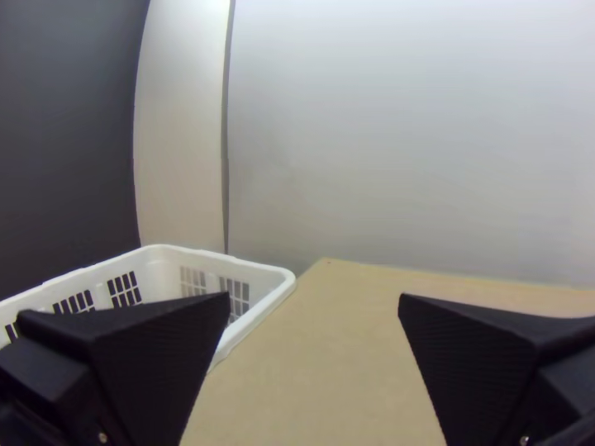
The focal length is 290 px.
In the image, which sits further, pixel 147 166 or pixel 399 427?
pixel 147 166

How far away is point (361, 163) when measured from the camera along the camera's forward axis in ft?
2.204

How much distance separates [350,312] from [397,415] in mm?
193

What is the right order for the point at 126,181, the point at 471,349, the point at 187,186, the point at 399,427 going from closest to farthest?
the point at 471,349 → the point at 399,427 → the point at 187,186 → the point at 126,181

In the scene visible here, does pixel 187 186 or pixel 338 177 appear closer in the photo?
pixel 338 177

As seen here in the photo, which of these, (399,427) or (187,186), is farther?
(187,186)

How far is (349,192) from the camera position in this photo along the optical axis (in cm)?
69.8

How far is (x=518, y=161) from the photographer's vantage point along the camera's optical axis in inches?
19.55

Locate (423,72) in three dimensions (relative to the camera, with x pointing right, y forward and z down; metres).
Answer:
(0.292, 0.558, -0.360)

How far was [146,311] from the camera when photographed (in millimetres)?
64

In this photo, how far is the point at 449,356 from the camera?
0.067m

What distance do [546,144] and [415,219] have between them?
0.390m

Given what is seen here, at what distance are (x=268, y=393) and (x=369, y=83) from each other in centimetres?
66.8

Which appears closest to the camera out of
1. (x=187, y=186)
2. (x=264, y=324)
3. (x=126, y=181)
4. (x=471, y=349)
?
(x=471, y=349)

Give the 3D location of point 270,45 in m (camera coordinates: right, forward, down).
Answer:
(-0.085, 0.720, -0.524)

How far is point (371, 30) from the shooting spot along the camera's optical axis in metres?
0.589

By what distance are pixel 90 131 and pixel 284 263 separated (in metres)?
0.977

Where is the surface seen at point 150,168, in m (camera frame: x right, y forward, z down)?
(-0.610, 1.058, -0.228)

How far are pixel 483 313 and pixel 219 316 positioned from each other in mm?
83

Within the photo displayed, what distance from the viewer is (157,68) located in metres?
0.966

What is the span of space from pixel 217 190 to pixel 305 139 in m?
0.349

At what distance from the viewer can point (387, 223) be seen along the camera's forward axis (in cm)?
66.7

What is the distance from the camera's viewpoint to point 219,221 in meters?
0.920
